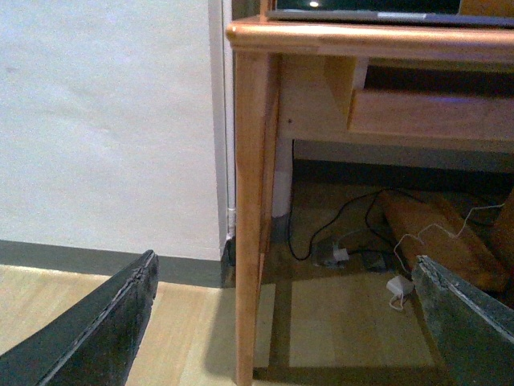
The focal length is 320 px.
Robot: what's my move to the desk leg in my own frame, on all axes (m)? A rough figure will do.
Left by 0.01 m, up by 0.02 m, forward by 0.30 m
